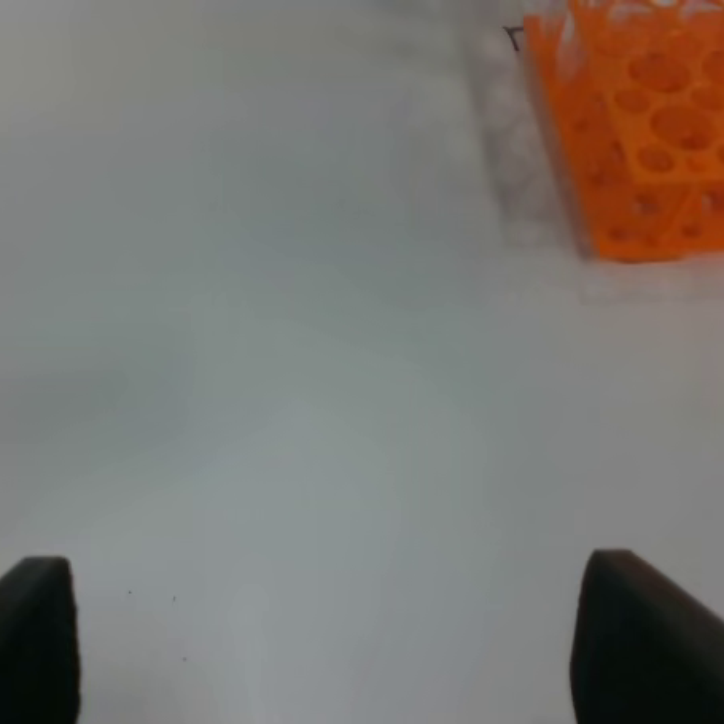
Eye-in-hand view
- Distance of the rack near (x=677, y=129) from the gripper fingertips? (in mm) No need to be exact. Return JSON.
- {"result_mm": 370}
